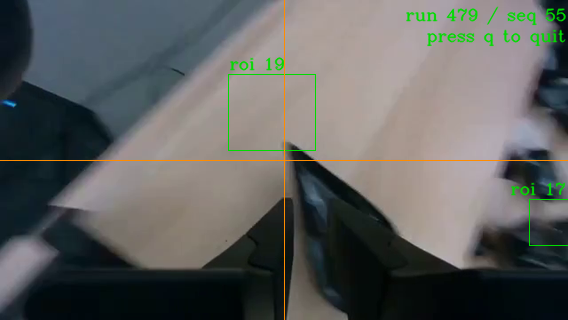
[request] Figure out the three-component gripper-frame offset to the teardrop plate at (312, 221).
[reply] 2 millimetres right / 12 millimetres down / 14 millimetres forward
